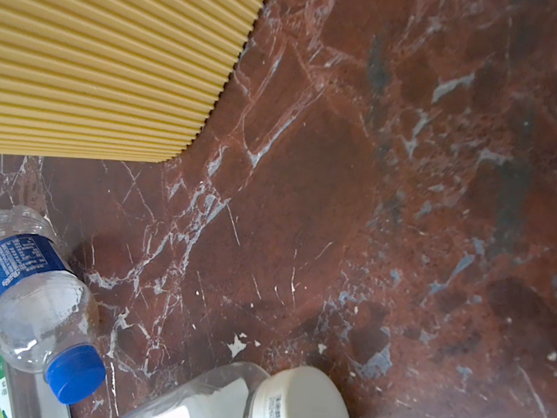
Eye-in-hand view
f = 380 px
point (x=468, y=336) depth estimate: 5in
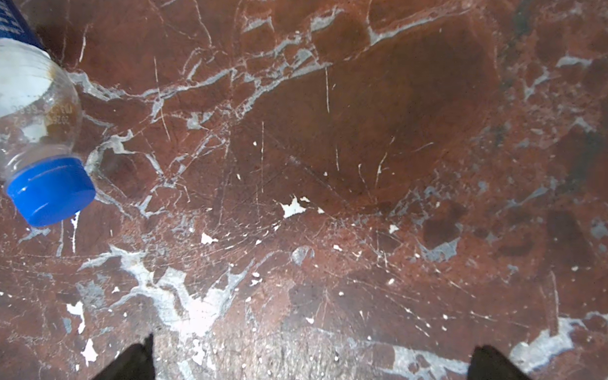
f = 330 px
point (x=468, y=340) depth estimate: 6in
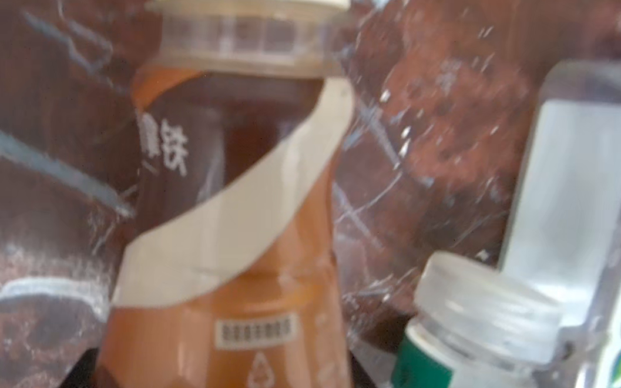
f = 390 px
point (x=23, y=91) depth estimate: 4in
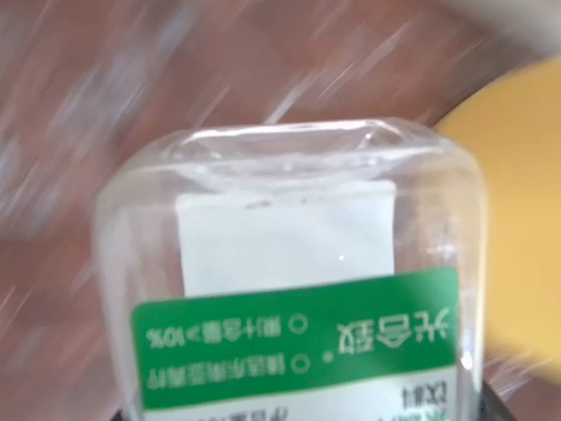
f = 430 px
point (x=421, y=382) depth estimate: 3in
